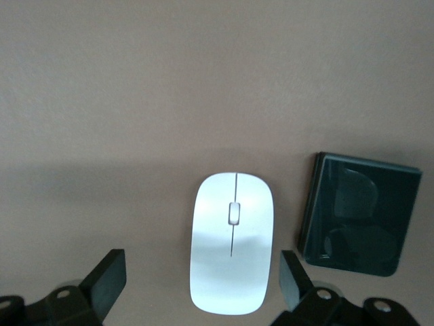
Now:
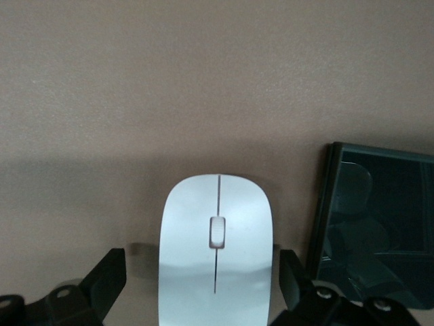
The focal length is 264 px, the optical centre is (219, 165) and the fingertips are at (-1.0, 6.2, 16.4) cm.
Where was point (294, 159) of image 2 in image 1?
[291, 163]
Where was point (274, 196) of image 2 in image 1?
[275, 190]
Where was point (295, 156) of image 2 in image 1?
[291, 161]
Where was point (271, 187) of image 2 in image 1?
[273, 184]
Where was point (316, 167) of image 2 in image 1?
[307, 170]
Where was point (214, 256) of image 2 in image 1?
[231, 230]
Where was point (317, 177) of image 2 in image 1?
[307, 178]
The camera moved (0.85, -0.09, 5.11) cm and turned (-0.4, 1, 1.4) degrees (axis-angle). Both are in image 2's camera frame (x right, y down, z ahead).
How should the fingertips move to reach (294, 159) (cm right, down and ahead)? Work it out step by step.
Same point in image 1: (291, 163)
Lens distortion: small
Corrected for the turn = (291, 163) rotated by (0.4, -1, -1.4) degrees = (286, 159)
Parallax in x = 286 - 294 = -8 px, too small to triangulate
Estimated depth ≈ 14.4 cm
Right of the camera = (x - centre x) × depth / focal length = (294 - 219) × 14.4 / 264 = 4.1 cm
Down from the camera = (y - centre y) × depth / focal length = (159 - 165) × 14.4 / 264 = -0.3 cm
From the fingertips = (right, down, depth) - fingertips = (4.1, -0.3, 14.4) - (-1.0, 6.2, 16.4) = (5.1, -6.5, -2.0) cm
Between the fingers? no
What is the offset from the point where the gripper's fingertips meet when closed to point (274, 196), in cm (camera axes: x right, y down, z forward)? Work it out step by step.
Same point in image 1: (275, 190)
Lens distortion: small
Corrected for the turn = (275, 190) rotated by (0.4, -1, -1.4) degrees = (271, 187)
Parallax in y = 187 - 196 = -9 px, too small to triangulate
Estimated depth ≈ 14.7 cm
Right of the camera = (x - centre x) × depth / focal length = (274 - 219) × 14.7 / 264 = 3.1 cm
Down from the camera = (y - centre y) × depth / focal length = (196 - 165) × 14.7 / 264 = 1.7 cm
From the fingertips = (right, down, depth) - fingertips = (3.1, 1.7, 14.7) - (-1.0, 6.2, 16.4) = (4.1, -4.5, -1.7) cm
Between the fingers? no
